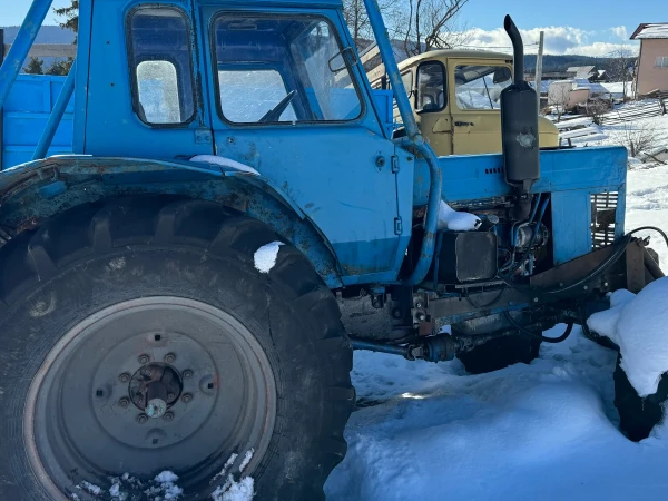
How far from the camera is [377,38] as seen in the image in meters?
2.88

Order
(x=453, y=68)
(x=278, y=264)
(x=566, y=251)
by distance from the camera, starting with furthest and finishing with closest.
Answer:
(x=453, y=68)
(x=566, y=251)
(x=278, y=264)

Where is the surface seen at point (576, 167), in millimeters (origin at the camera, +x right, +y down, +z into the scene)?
(1537, -526, 3758)

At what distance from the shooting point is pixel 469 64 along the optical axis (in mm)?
7454

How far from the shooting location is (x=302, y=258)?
93.3 inches

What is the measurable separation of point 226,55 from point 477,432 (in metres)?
2.10

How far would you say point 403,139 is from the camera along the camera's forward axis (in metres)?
2.91

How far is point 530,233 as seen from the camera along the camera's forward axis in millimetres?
3634

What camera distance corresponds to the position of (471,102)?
7.54 meters

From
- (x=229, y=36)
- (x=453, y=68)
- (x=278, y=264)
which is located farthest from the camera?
(x=453, y=68)

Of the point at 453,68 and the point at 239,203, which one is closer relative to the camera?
the point at 239,203

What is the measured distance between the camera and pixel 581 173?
378cm

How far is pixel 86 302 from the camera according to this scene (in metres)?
2.17

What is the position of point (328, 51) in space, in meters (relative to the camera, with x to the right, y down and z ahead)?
(-0.02, -0.96, 2.88)

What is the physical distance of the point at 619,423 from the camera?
3.08 m

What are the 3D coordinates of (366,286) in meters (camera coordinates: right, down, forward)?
(0.17, 0.19, 3.20)

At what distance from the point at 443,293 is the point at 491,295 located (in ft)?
1.20

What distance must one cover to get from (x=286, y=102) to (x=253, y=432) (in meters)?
1.54

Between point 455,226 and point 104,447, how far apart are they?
1920mm

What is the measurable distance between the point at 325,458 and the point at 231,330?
2.10 feet

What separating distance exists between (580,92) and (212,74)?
37100 mm

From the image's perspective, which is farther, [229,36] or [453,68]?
[453,68]

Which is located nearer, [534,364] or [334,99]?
[334,99]
